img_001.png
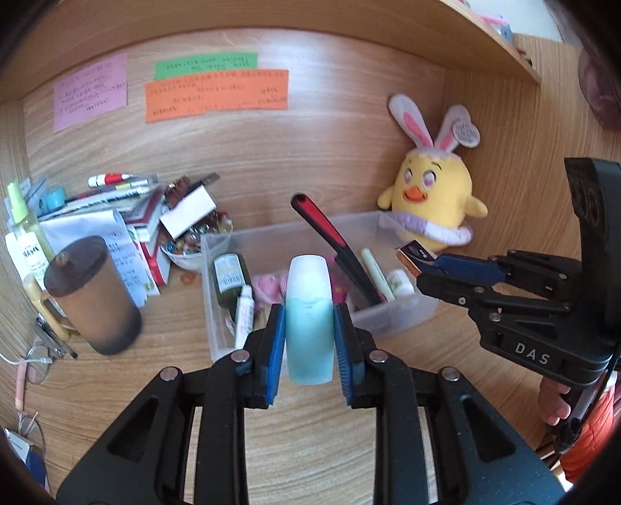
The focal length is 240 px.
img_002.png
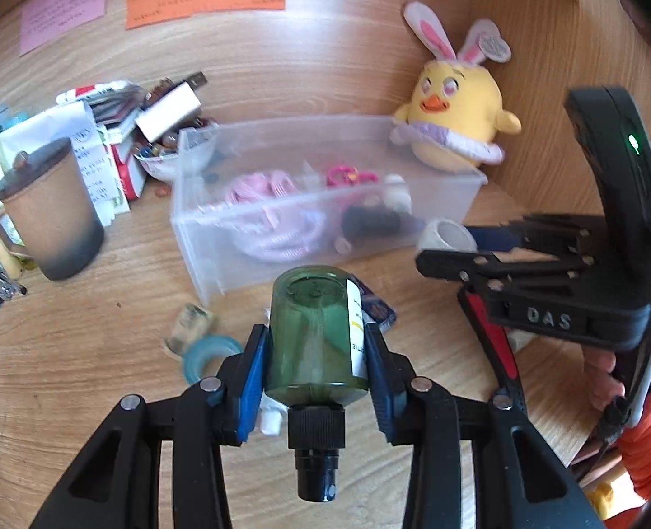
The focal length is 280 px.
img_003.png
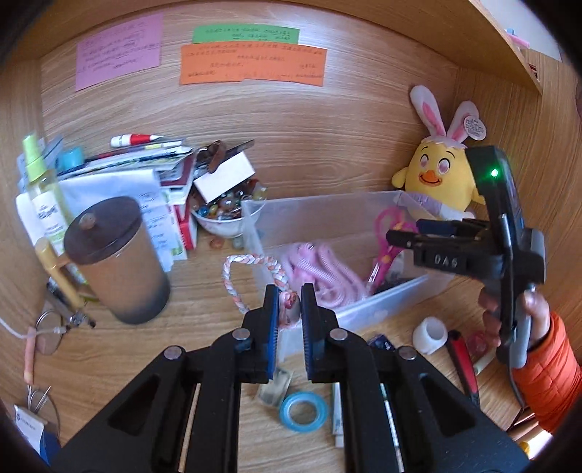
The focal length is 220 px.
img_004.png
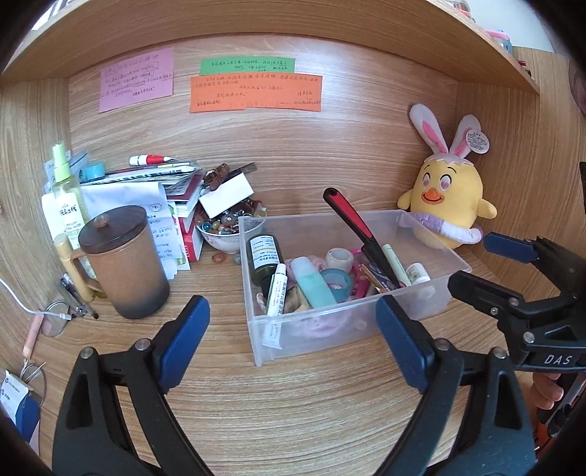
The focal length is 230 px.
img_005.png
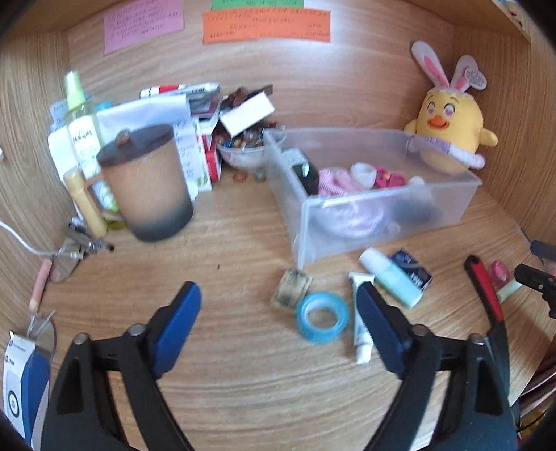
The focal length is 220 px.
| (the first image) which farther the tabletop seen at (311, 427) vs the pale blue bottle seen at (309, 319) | the tabletop |
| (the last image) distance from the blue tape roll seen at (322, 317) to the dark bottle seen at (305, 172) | 143 millimeters |
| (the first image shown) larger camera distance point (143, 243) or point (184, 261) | point (184, 261) |
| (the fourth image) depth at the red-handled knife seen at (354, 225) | 287 millimeters |
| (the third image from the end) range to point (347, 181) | 411 millimeters |
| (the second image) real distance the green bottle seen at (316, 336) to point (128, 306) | 169 millimeters |
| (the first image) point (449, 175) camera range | 312 millimeters |
